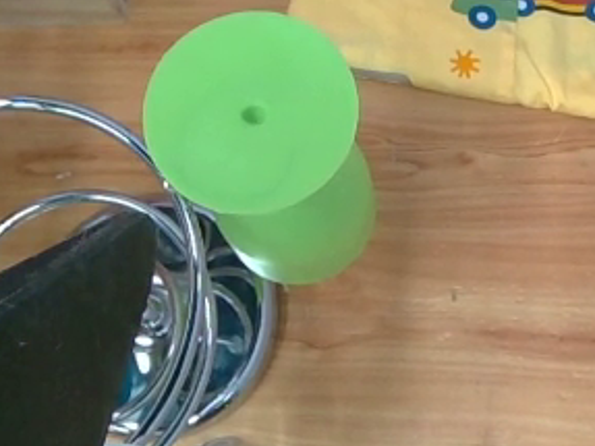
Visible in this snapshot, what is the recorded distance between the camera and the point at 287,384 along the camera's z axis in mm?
510

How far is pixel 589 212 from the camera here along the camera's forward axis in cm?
50.4

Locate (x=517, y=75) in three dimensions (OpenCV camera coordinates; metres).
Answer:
(0.143, -0.095, 0.507)

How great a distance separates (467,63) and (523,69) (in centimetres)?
3.7

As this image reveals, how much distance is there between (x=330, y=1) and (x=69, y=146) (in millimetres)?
196

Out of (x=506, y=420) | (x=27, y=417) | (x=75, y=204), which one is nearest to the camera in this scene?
(x=27, y=417)

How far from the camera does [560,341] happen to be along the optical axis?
494mm

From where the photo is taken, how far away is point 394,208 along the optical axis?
1.707 ft

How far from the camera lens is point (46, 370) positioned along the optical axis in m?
0.118

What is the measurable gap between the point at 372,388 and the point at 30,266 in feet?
1.320

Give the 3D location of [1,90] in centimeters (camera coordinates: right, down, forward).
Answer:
(-19.5, -9.0, 56.5)

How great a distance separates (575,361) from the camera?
1.610ft

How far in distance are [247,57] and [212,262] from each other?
9.26 inches

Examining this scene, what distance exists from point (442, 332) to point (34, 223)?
268mm

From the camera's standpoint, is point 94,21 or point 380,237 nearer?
point 380,237

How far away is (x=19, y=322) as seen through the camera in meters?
0.109

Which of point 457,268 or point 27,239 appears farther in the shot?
point 27,239

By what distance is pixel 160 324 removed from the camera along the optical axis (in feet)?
1.629

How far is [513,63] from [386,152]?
10.2cm

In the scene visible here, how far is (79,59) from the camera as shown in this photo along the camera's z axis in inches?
22.16

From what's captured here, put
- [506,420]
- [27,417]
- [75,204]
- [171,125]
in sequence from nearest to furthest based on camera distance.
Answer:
1. [27,417]
2. [171,125]
3. [506,420]
4. [75,204]

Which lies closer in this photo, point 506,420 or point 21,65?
point 506,420

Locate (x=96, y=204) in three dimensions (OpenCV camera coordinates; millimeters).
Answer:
(-126, -13, 542)
